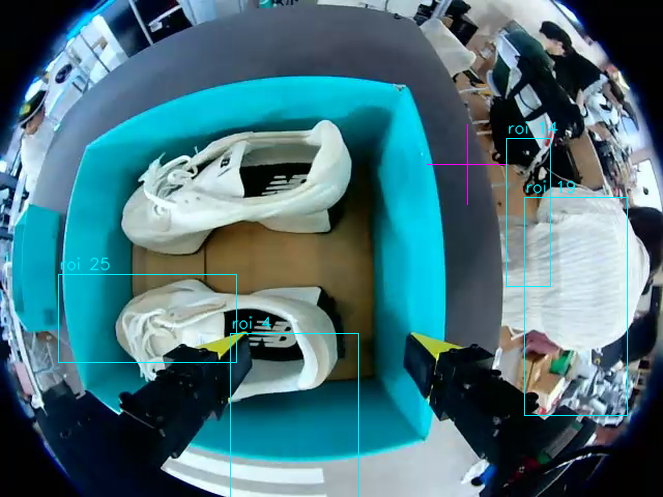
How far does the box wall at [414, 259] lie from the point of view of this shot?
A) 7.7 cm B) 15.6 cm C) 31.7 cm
B
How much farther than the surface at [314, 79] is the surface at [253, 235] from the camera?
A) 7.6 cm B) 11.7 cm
B
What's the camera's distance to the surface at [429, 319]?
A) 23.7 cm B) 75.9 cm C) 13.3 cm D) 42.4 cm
C
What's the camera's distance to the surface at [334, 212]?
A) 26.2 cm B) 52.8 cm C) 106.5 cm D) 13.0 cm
A
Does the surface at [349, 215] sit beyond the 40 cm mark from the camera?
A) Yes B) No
B
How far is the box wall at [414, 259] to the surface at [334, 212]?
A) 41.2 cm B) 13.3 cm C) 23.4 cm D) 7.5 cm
B
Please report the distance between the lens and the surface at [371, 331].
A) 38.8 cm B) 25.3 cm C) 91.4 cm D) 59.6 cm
B
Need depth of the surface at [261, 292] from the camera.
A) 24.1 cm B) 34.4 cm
A
